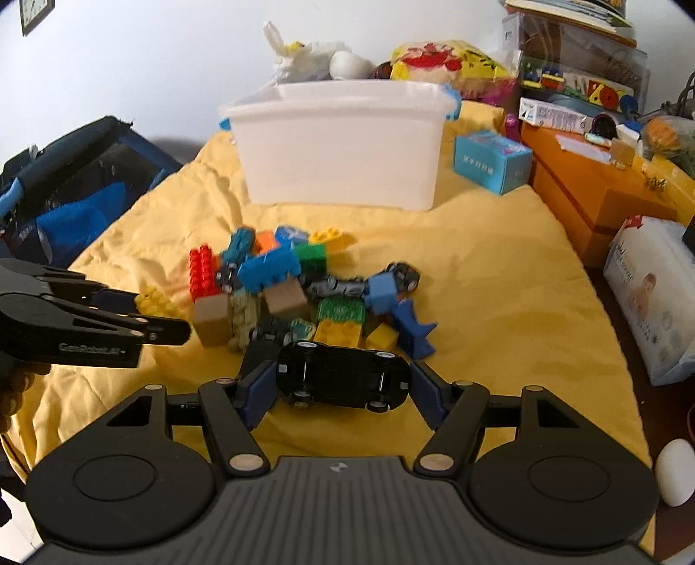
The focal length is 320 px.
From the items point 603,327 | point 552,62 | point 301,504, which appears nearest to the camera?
point 301,504

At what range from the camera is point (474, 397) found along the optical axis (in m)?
0.086

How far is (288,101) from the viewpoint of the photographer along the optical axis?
29.6 cm

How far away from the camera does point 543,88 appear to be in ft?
1.428

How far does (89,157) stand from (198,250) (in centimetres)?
48.4

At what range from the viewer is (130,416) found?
0.069m

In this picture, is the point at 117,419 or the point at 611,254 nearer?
the point at 117,419

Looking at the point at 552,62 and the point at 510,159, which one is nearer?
the point at 510,159

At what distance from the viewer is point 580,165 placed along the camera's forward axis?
0.294 metres

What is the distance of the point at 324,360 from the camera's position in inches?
5.50

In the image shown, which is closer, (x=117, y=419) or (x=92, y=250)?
(x=117, y=419)

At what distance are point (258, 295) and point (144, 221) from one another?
287 millimetres

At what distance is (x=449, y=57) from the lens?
470 mm

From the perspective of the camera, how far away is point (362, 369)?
13.8 centimetres

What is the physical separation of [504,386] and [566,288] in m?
0.139

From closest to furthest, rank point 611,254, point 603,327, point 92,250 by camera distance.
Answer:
point 603,327
point 611,254
point 92,250

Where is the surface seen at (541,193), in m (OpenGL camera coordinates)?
(0.302, 0.149, -0.413)

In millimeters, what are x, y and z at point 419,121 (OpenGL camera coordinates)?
(78, 175, -295)

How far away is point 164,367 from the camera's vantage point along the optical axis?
0.730 feet

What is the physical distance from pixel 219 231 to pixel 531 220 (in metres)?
0.377

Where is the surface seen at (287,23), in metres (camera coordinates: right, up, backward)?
(-0.152, 0.721, -0.643)

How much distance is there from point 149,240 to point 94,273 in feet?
0.283

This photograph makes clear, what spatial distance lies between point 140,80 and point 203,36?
0.987 ft
